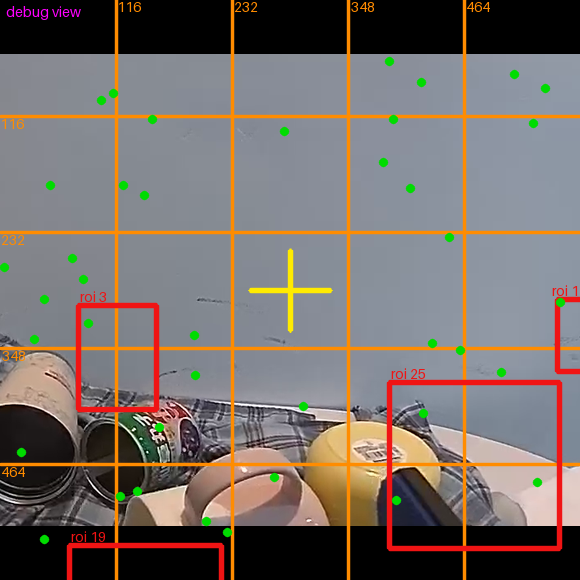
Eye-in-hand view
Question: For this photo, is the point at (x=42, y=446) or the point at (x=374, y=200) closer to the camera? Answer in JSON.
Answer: {"answer": "point at (x=42, y=446)"}

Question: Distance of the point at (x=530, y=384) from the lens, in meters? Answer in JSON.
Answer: {"answer_m": 0.61}

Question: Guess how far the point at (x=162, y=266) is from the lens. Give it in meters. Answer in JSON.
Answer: {"answer_m": 0.53}

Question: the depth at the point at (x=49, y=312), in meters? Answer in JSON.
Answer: {"answer_m": 0.52}

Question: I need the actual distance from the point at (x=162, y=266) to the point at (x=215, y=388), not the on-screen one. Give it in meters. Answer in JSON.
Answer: {"answer_m": 0.15}

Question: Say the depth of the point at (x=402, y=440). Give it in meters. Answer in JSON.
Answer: {"answer_m": 0.30}

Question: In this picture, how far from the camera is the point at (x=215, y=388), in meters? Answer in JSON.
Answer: {"answer_m": 0.56}

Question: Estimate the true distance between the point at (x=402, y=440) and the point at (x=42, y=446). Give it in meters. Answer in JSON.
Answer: {"answer_m": 0.27}

